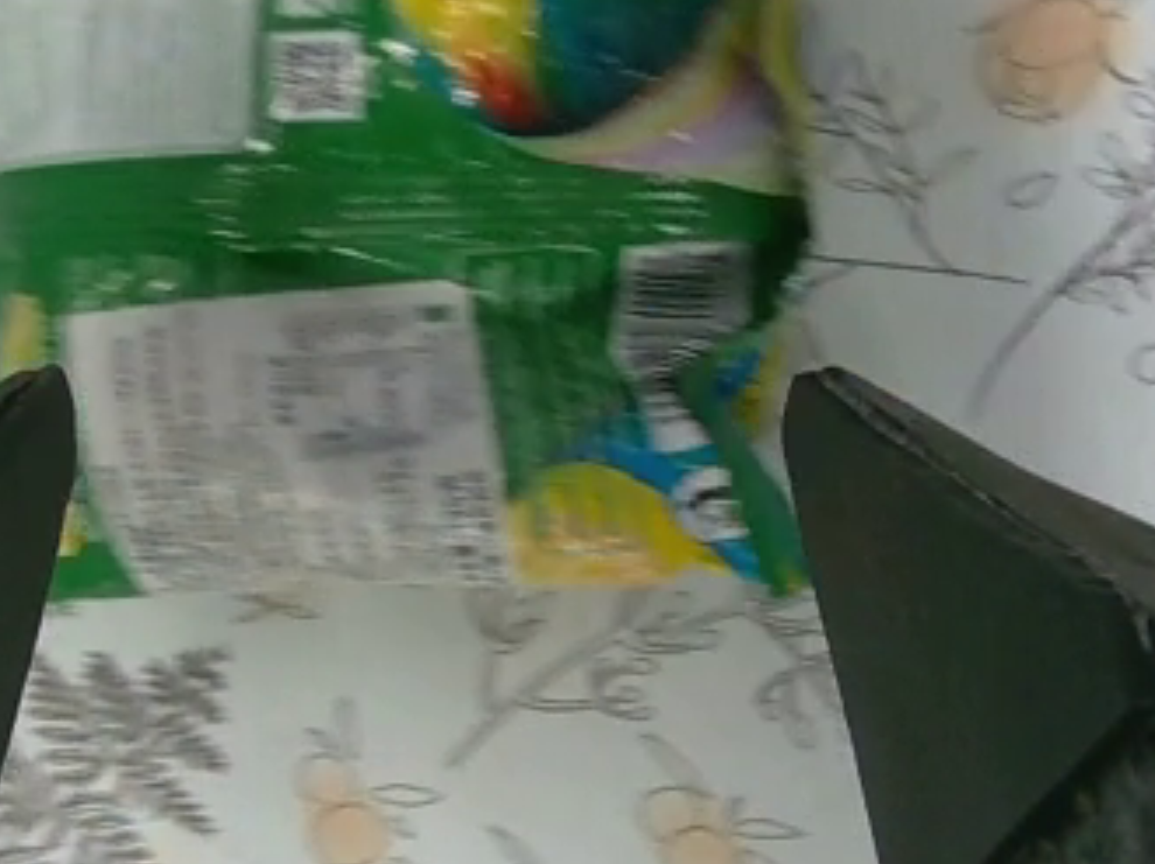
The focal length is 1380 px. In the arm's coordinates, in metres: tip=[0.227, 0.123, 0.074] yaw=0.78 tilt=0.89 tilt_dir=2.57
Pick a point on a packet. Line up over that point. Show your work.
Packet: at (358, 124)
Spot straight below the gripper: (520, 363)
Error right in the picture ≈ -0.020 m
Error up in the picture ≈ 0.034 m
Picture right, in the arm's axes = (cos(yaw), sin(yaw)) = (cos(0.78), sin(0.78)) = (0.711, 0.703)
Picture up, in the arm's axes = (-sin(yaw), cos(yaw)) = (-0.703, 0.711)
Move = error right × picture right + error up × picture up = -0.020 × (0.711, 0.703) + 0.034 × (-0.703, 0.711) = (-0.038, 0.010) m
Target = tip + move = (0.227, 0.123) + (-0.038, 0.010) = (0.189, 0.133) m
Length of the move = √((-0.038)² + 0.010²) = 0.039 m
Lined up before the move (within 0.02 m)? 0.039 ≥ 0.02, so no
